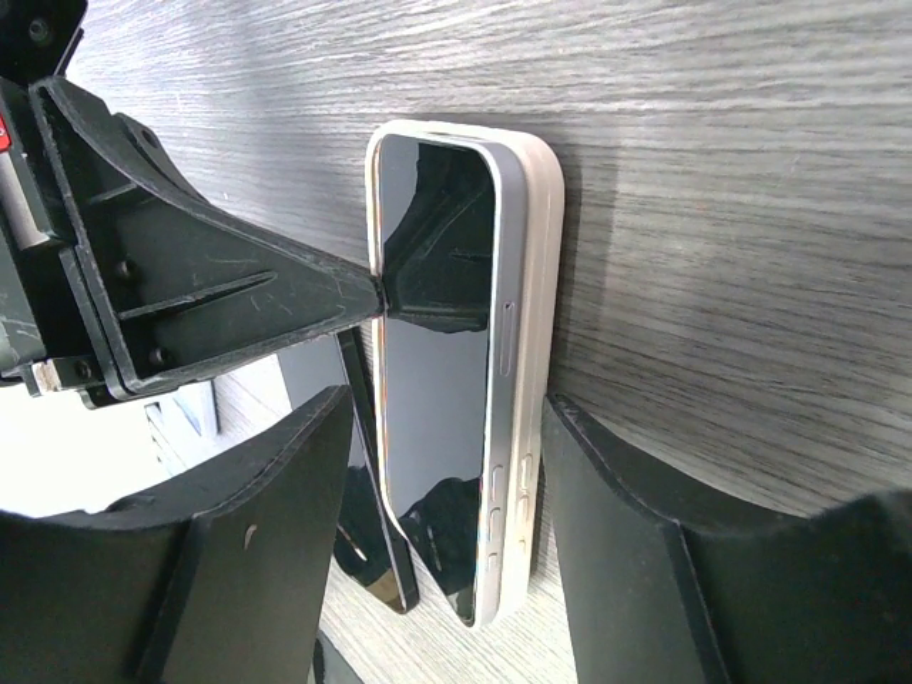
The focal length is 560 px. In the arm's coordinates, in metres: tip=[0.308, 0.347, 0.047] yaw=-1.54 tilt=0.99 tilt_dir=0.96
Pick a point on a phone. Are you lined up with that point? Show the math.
Phone: pixel (463, 198)
Going straight down, the gripper lands at: (460, 404)
Gap right in the image ≈ 0.001 m
Gap up in the image ≈ 0.055 m
Image right, in the arm's axes = (cos(yaw), sin(yaw)) = (cos(-1.54), sin(-1.54)) = (0.031, -1.000)
Image up, in the arm's axes = (-sin(yaw), cos(yaw)) = (1.000, 0.031)
Move = gap right × image right + gap up × image up = 0.001 × (0.031, -1.000) + 0.055 × (1.000, 0.031) = (0.055, 0.001) m
Target = tip + move = (0.308, 0.347) + (0.055, 0.001) = (0.363, 0.348) m
Length of the move = √(0.055² + 0.001²) = 0.055 m
Lined up (within 0.02 m)? 0.055 ≥ 0.02, so no
